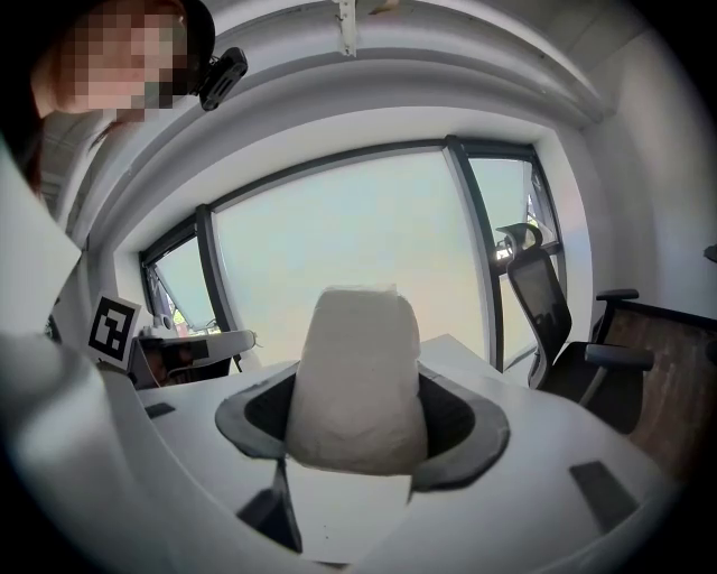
> State how much farther from the camera pixel 381,249 is than pixel 319,338. Answer in a sentence.
From the camera, pixel 381,249 is more distant than pixel 319,338 by 84.7 centimetres.
> In this picture, how far from the camera is pixel 480,184? Answer in a sentence.
The camera sees pixel 480,184 at a depth of 93.2 centimetres.
> Checking: how far is pixel 385,188 from my camera right now? Answer in a sentence.
As far as I can tell, pixel 385,188 is 90.4 centimetres from the camera.
> Pixel 292,323: less than 200 centimetres from camera? Yes or no?
yes
> In this image, is pixel 482,280 over 210 centimetres away from the camera? Yes or no?
no
> Depth reading at pixel 275,170? Answer in a sentence.
From the viewpoint of this photo, pixel 275,170 is 79.6 centimetres away.
